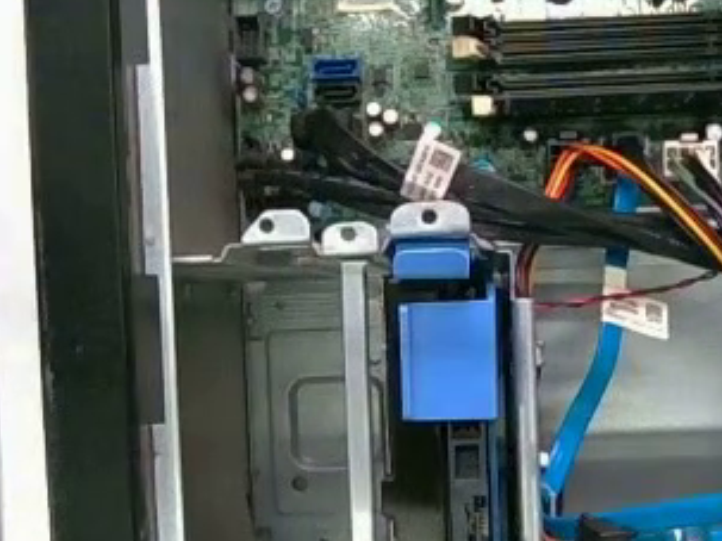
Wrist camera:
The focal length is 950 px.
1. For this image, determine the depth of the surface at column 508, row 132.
345 mm
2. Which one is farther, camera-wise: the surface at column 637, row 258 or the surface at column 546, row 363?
The surface at column 546, row 363
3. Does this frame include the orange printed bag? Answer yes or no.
No
